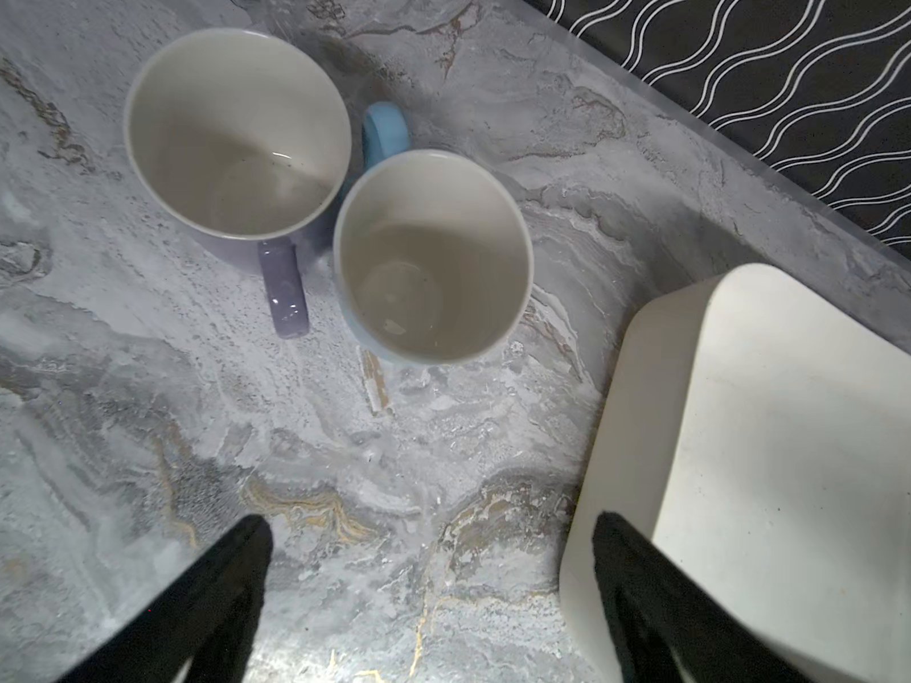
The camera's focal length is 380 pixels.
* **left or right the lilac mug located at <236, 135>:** left
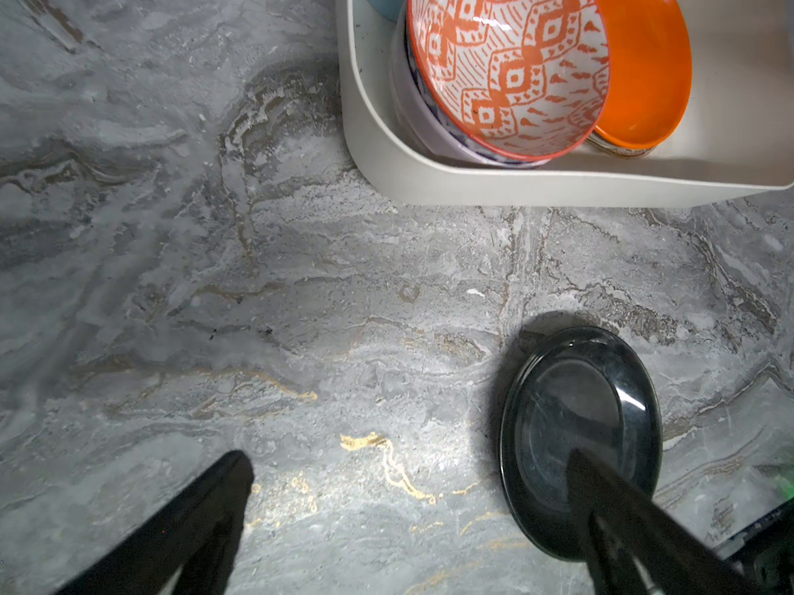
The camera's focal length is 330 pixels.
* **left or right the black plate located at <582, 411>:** right
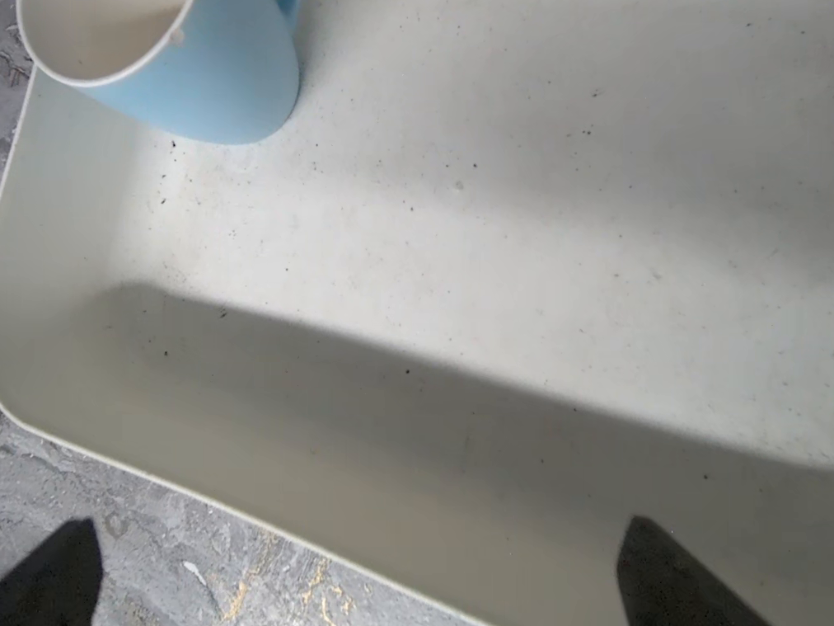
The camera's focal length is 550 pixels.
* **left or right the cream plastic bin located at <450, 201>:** right
